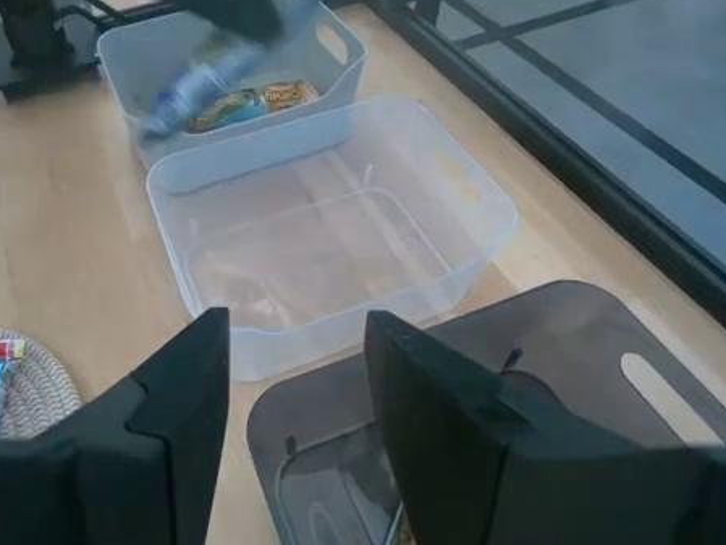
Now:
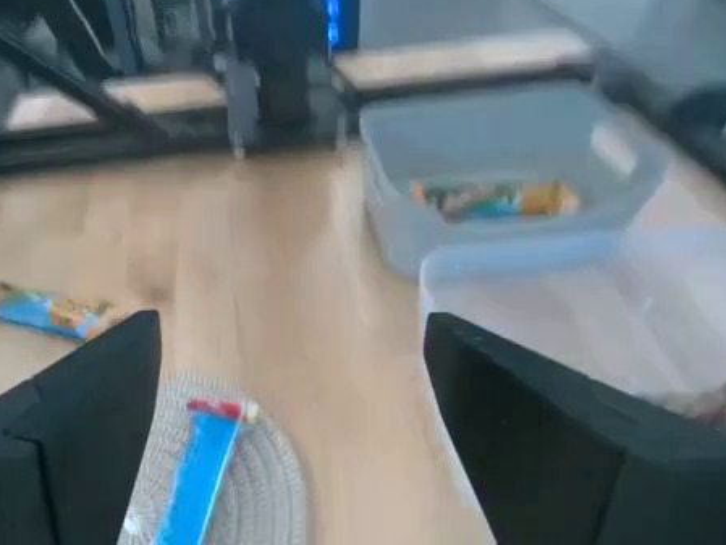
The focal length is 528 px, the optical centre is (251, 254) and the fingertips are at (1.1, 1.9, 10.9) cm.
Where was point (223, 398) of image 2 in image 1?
out of view
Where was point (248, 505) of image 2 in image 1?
[26, 430]
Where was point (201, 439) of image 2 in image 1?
out of view
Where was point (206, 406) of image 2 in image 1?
out of view
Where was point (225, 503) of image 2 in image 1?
[2, 434]
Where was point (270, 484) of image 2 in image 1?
[45, 406]
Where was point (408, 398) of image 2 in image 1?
[170, 297]
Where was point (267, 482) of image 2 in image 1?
[42, 405]
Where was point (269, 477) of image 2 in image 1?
[43, 400]
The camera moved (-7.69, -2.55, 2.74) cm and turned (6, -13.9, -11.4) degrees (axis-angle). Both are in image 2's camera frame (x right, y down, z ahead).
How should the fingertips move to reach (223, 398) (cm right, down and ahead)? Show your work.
Same point in image 1: out of view, so can't triangulate
Depth ~ 34.6 cm
Right of the camera = (x - centre x) * depth / focal length = (223 - 251) * 34.6 / 528 = -1.8 cm
Down from the camera = (y - centre y) * depth / focal length = (398 - 254) * 34.6 / 528 = 9.4 cm
Offset = (right, down, depth) - fingertips = (-1.8, 9.4, 34.6) - (1.1, 1.9, 10.9) = (-2.9, 7.5, 23.7) cm
Would the fingertips close on that exact spot? no
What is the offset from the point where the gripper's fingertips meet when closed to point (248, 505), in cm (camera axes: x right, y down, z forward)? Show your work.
Same point in image 1: (26, 430)
Lens distortion: small
With the camera's turn undone = (26, 430) rotated by (-6, 13.9, 11.4) degrees = (126, 443)
Disparity in x = 126 - 248 = -122 px
Pixels from centre = 126 - 251 = -125 px
Depth = (focal length * move right - pixels from centre * move ahead) / disparity = (528 * (-7.69) - (-125) * 2.74) / (-122) = (-4060.32 - (-342.5)) / (-122) = -3717.82 / (-122) = 30.5 cm
Right of the camera = (x - centre x) * depth / focal length = (248 - 251) * 30.5 / 528 = -0.2 cm
Down from the camera = (y - centre y) * depth / focal length = (505 - 254) * 30.5 / 528 = 14.5 cm
Offset = (right, down, depth) - fingertips = (-0.2, 14.5, 30.5) - (1.1, 1.9, 10.9) = (-1.3, 12.6, 19.6) cm
Would the fingertips close on that exact spot? no
